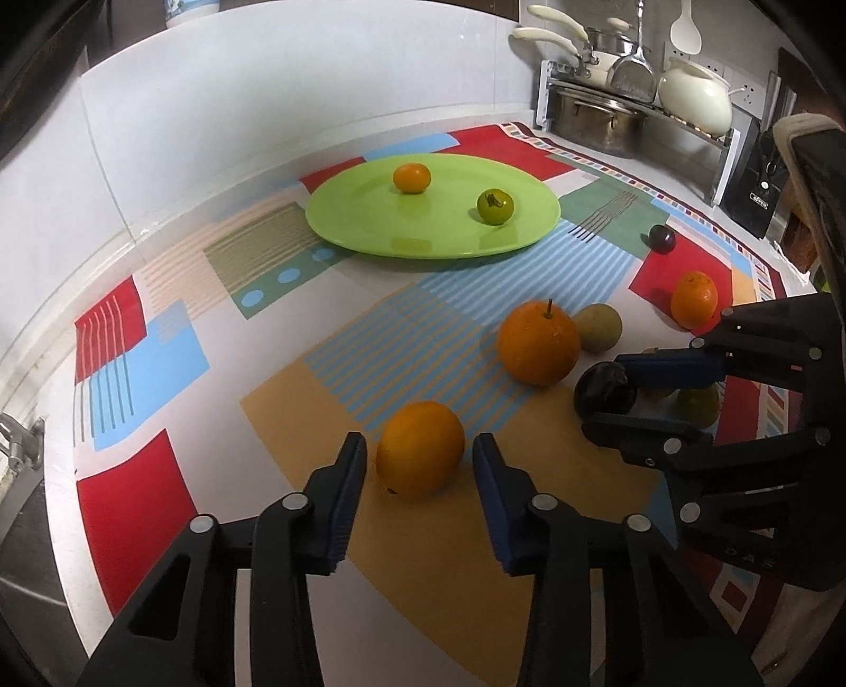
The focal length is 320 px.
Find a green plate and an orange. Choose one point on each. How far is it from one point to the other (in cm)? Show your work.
Green plate: at (357, 211), depth ~ 25.1 cm
Orange: at (421, 442), depth ~ 10.7 cm
Difference in the image plane ~ 16.2 cm
Depth difference = 25.1 - 10.7 = 14.4 cm
Distance = sqrt(difference in the image plane**2 + depth difference**2) = sqrt(16.2**2 + 14.4**2) = 21.7 cm
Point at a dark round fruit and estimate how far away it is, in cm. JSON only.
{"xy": [603, 390], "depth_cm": 12.3}
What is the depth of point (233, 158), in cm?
24.8
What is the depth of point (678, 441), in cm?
8.3
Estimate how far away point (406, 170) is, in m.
0.260
